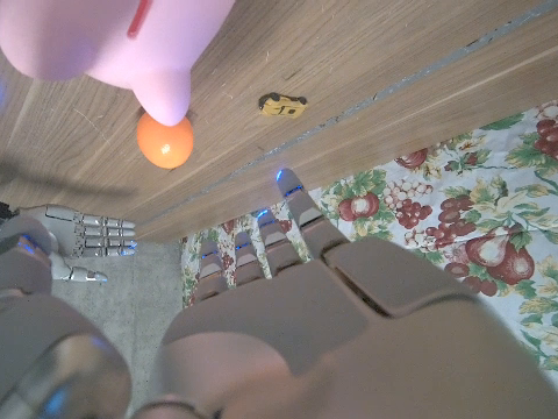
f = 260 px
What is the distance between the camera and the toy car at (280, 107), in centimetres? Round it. 37 cm
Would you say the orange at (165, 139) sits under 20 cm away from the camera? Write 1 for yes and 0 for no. 0
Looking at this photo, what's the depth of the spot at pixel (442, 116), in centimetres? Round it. 51 cm
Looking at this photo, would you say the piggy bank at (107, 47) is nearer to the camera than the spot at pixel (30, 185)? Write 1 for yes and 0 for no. 1
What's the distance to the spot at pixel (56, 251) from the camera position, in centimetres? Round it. 38 cm
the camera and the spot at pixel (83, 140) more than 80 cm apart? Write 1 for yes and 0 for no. 0
